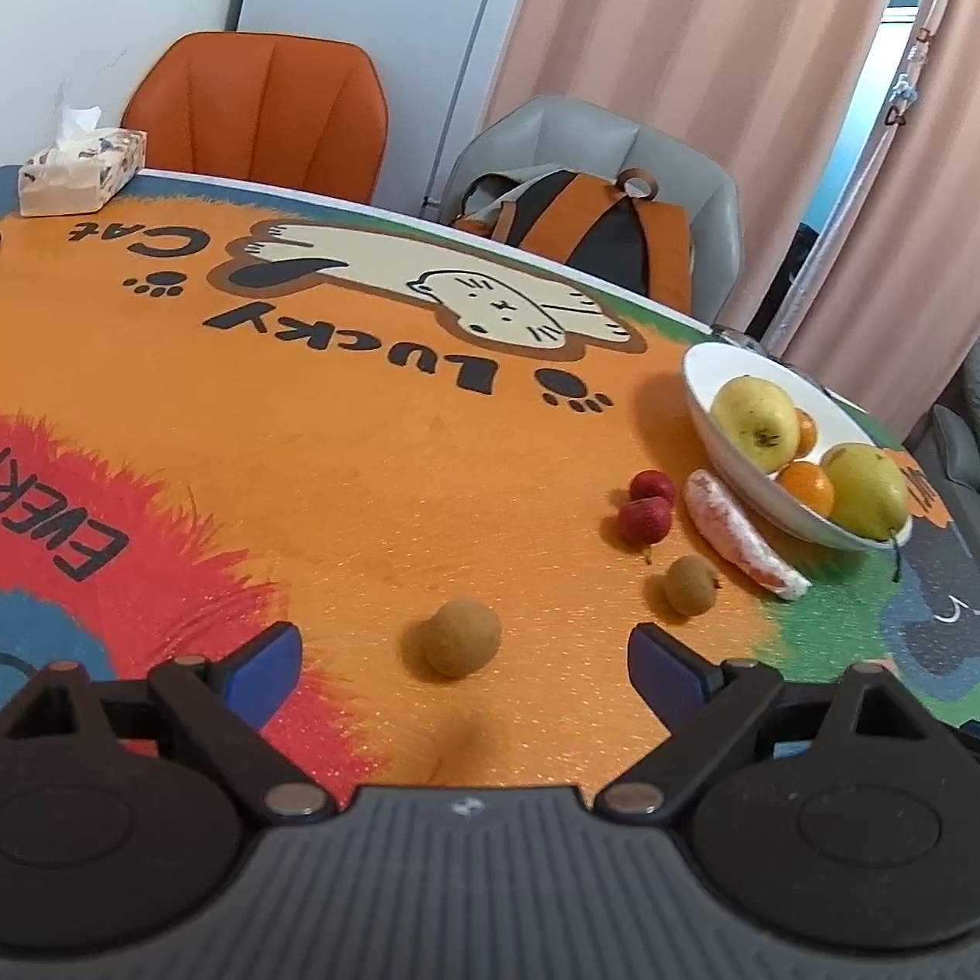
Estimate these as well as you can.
Ignoring how they appear in the image, which is smaller: the small round brown fruit at (x=464, y=631) or the yellow pear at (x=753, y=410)?
=> The small round brown fruit.
The yellow pear stays put while the small round brown fruit at (x=464, y=631) is moved to it. Is that move closer to the camera or farther from the camera?
=> Farther.
In the camera view, which way is the small round brown fruit at (x=464, y=631) from the yellow pear: left or right?
=> Left.
To get to the yellow pear, does the small round brown fruit at (x=464, y=631) need to travel up or down in the frame?
=> Up.
